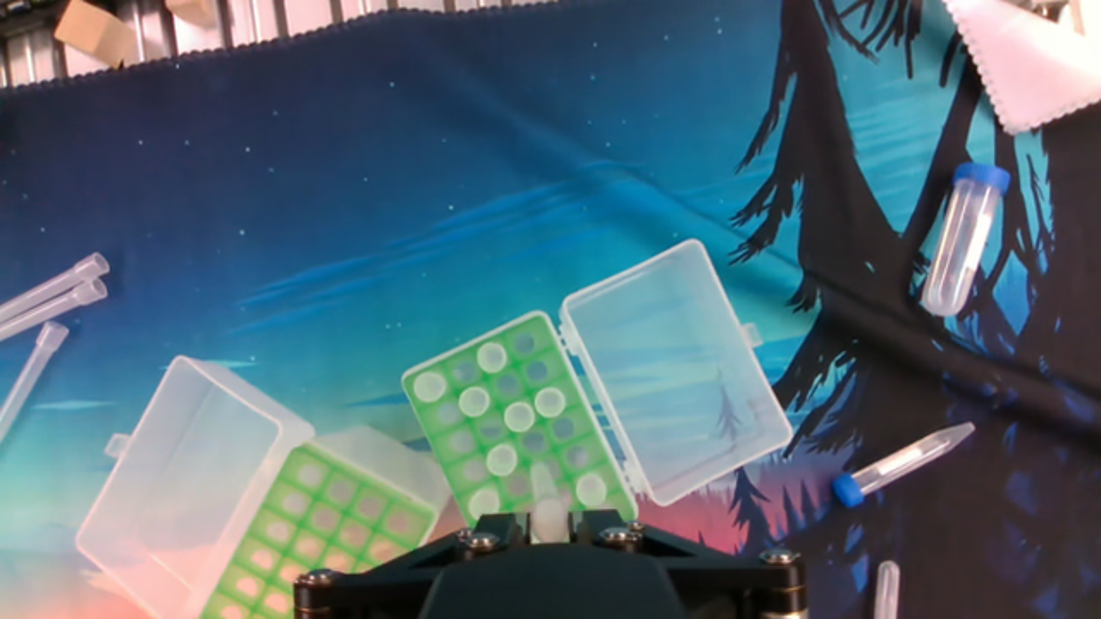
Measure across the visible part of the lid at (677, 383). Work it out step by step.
Physical size ≈ 15.9 cm
Edge pixels: (623, 271), (722, 476)
Apparent size = sqrt((722 - 623)^2 + (476 - 271)^2) = 228 px
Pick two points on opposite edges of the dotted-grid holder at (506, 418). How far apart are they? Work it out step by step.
Physical size ≈ 8.6 cm
Edge pixels: (445, 477), (591, 411)
Apparent size = sqrt((591 - 445)^2 + (477 - 411)^2) = 160 px
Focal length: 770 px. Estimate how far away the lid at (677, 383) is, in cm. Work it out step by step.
Distance = focal length * physical size / apparent size = 770 * 15.9 / 228 = 53.7 cm
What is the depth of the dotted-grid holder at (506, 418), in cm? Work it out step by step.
Distance = focal length * physical size / apparent size = 770 * 8.6 / 160 = 41.4 cm
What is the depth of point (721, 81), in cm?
55.2
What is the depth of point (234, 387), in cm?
54.7
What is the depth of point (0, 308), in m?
0.546
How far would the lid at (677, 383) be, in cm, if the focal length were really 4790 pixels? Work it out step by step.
Distance = focal length * physical size / apparent size = 4790 * 15.9 / 228 = 334.0 cm
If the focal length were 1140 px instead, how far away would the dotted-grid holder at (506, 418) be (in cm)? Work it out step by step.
Distance = focal length * physical size / apparent size = 1140 * 8.6 / 160 = 61.3 cm
